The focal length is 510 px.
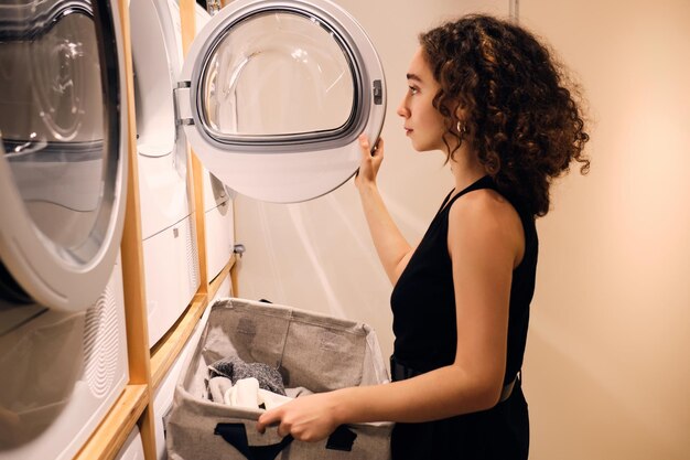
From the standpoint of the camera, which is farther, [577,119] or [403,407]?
[577,119]

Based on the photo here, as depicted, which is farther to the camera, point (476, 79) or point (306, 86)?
point (306, 86)

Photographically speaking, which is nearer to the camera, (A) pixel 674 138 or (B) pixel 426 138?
(B) pixel 426 138

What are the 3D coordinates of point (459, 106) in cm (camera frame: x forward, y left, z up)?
(92, -21, 22)

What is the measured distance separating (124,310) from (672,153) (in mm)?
2264

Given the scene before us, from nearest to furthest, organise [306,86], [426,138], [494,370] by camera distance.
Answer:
[494,370] < [426,138] < [306,86]

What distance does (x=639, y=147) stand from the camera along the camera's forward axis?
2193mm

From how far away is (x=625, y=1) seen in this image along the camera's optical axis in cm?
213

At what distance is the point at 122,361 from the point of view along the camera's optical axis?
892mm

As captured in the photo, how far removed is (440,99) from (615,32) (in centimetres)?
163

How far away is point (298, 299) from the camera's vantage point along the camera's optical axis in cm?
229

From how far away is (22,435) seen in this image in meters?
0.57

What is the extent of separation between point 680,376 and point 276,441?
7.22 ft

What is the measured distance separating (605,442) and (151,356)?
214cm

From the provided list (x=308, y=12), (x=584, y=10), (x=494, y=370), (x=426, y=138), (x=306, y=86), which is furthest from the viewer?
(x=584, y=10)

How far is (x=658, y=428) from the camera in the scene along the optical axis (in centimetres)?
233

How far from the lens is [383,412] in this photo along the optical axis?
33.4 inches

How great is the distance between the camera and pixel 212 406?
855mm

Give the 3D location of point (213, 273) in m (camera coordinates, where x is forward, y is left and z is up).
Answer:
(1.74, 0.45, -0.15)

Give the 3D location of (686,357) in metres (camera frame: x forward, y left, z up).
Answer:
(2.29, -1.53, -0.57)

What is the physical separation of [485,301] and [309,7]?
0.87 m

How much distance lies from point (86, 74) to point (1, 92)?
22cm

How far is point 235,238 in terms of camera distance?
7.40 feet
